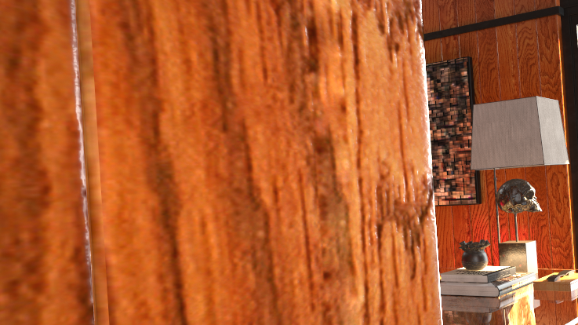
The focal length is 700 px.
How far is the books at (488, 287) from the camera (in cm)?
265.2
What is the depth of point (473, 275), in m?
2.651
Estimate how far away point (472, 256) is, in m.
2.625
